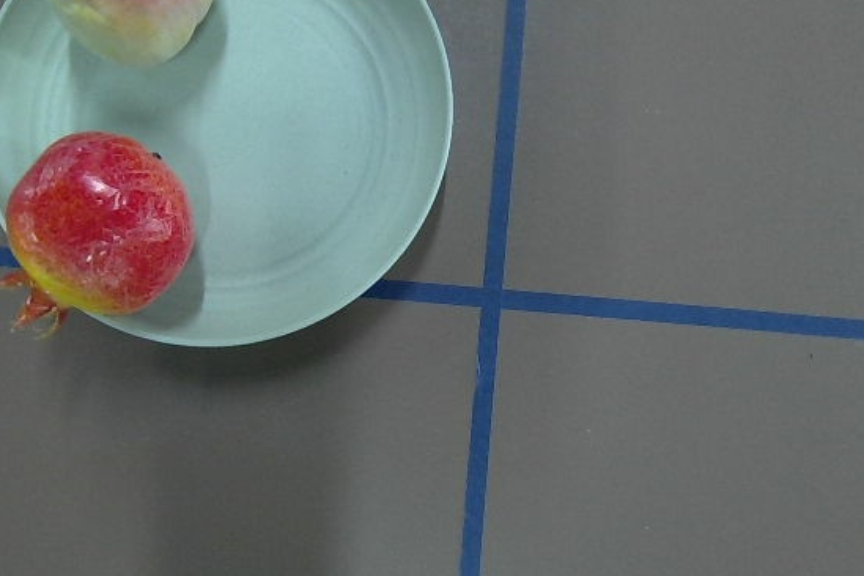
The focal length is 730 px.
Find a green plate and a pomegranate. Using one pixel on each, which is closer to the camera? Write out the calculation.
Green plate: pixel (301, 115), depth: about 37.6 cm
Pomegranate: pixel (98, 214), depth: about 29.9 cm
Compare the depths: 29.9 < 37.6
Closer to the camera: pomegranate
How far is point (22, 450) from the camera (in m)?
0.37
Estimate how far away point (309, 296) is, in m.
0.36
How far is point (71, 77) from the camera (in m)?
0.37
